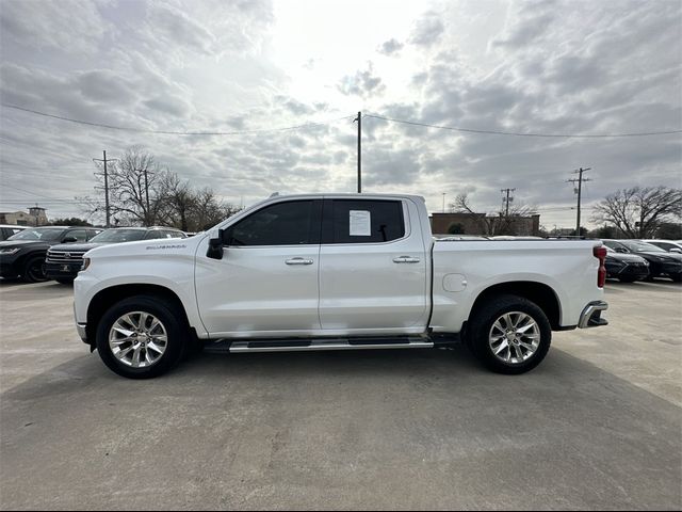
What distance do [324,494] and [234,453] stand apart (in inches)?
30.0

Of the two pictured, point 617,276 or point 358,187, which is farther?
point 358,187

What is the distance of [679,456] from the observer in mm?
2428

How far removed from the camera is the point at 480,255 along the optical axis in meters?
3.73

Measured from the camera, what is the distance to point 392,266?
12.0 feet

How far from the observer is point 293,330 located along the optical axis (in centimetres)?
371

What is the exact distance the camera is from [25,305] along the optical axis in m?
7.36

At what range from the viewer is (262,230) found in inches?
147

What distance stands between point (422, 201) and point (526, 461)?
2620mm

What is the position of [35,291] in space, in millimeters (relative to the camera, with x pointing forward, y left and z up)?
(9086, 8042, -940)

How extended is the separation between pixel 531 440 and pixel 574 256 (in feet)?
7.06

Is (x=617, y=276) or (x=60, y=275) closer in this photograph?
(x=60, y=275)

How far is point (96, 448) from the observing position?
2516 millimetres

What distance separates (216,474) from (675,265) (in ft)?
50.8

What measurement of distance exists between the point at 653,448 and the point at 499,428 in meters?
1.04

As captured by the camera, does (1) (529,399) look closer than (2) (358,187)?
Yes

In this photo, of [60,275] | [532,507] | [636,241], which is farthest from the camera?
[636,241]

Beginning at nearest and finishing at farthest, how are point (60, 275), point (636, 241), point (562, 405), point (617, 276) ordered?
1. point (562, 405)
2. point (60, 275)
3. point (617, 276)
4. point (636, 241)

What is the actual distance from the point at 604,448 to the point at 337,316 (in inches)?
94.6

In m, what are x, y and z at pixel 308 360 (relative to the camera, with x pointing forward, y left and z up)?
(4.17, 0.39, -1.26)

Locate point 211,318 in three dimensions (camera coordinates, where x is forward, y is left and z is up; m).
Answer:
(3.63, 1.36, -0.66)

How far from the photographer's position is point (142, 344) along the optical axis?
144 inches

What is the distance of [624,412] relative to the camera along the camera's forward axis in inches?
119
